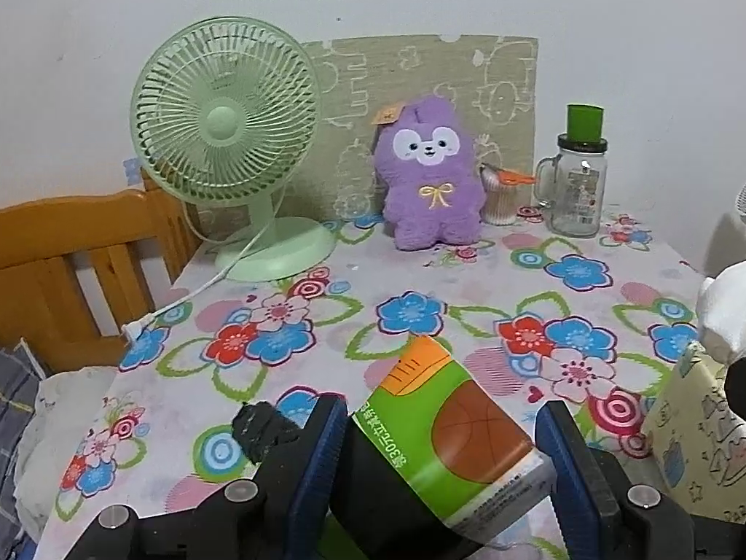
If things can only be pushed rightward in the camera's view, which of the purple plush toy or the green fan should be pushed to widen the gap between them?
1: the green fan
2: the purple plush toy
2

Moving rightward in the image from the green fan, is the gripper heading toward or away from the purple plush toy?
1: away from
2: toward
2

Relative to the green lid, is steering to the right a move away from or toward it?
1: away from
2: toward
2

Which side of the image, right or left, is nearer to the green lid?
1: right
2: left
1

